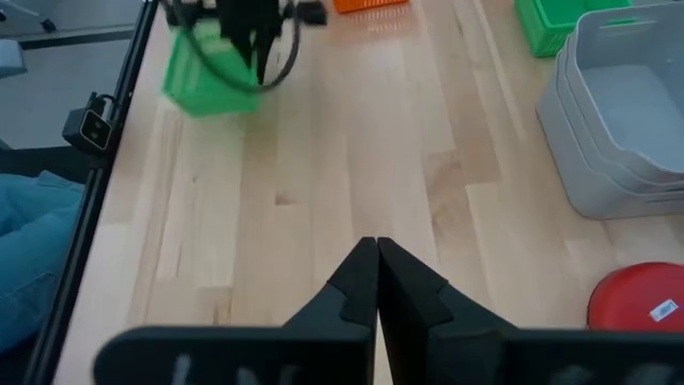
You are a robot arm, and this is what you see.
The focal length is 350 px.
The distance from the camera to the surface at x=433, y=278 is 75 mm.
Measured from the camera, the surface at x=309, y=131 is 481 mm away.
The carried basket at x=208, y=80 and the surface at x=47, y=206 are 337 mm apart.
